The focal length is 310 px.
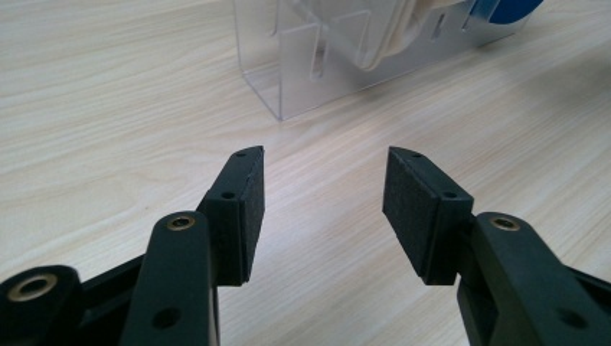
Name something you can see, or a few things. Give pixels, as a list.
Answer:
- clear acrylic stand [317,61]

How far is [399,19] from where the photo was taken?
174 mm

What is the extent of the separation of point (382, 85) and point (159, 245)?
0.234m

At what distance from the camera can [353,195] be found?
191 millimetres

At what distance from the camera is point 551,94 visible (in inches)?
10.71

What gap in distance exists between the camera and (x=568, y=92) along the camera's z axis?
275mm

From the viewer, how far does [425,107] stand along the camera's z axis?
9.79 inches

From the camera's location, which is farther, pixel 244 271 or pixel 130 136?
pixel 130 136

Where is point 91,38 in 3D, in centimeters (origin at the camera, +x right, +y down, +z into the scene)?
(-19.1, -12.0, 27.6)

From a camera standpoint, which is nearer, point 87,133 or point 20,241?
point 20,241

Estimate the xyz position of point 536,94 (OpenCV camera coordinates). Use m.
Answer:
(0.202, -0.069, 0.271)

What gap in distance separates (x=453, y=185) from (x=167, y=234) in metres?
0.073

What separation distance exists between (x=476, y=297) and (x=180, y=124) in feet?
0.668

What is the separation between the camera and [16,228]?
0.538 feet

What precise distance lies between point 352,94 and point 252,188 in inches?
7.13

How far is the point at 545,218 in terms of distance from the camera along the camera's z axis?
19.1 centimetres

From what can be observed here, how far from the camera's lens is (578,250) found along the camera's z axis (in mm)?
179

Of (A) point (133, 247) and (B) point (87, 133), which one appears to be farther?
(B) point (87, 133)
